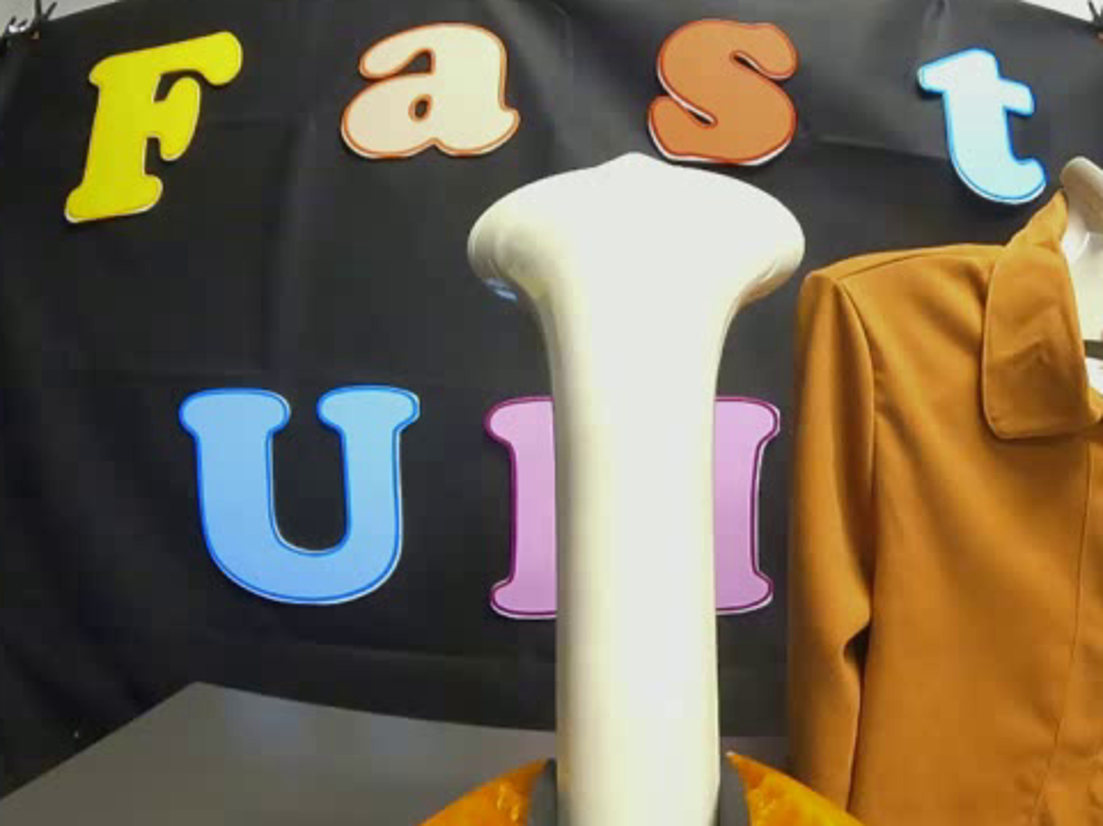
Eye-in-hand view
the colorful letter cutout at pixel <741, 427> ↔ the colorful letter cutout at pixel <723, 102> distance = 49.1 centimetres
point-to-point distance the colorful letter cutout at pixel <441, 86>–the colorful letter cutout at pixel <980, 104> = 75.8 centimetres
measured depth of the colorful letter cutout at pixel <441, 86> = 84.4 centimetres
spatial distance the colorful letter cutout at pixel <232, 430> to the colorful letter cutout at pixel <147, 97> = 55.7 centimetres
